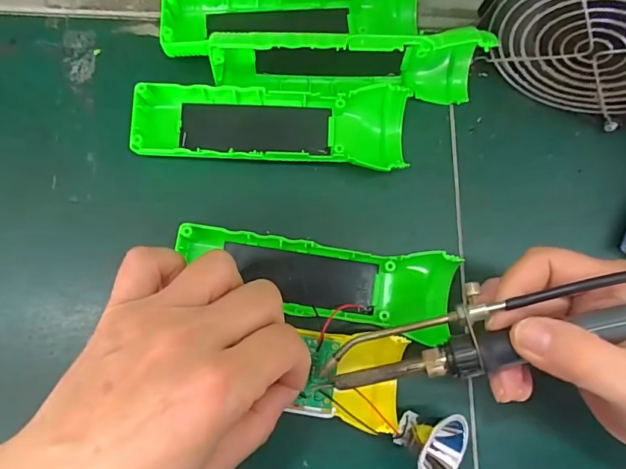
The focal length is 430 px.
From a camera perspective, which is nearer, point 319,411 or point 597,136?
point 319,411

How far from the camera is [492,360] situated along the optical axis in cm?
19.4

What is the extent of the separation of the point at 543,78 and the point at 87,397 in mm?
300

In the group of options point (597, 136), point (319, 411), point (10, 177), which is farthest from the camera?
point (597, 136)

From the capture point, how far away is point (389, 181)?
27.6 cm

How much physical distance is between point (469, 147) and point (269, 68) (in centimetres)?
17.1

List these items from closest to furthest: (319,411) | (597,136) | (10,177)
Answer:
(319,411)
(10,177)
(597,136)

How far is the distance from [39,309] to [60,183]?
7.5 cm

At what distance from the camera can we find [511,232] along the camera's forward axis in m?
0.287

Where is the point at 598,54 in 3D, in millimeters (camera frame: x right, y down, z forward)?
(155, -98, 236)

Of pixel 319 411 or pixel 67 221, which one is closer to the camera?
pixel 319 411

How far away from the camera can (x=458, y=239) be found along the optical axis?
27.6cm

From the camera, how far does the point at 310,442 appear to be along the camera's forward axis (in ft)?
0.812

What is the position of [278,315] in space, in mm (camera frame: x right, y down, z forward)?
(-16, 37, 202)

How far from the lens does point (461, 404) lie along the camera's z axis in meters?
0.258

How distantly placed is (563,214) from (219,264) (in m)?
0.230

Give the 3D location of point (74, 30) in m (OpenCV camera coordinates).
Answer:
(-0.152, -0.129, 0.276)

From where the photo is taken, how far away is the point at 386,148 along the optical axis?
0.899ft

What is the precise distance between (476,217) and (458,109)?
0.237 ft

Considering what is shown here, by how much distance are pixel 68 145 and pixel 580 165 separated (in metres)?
0.329

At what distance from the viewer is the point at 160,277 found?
0.197 meters

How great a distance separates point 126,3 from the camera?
28.2 centimetres

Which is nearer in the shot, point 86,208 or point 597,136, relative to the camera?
point 86,208
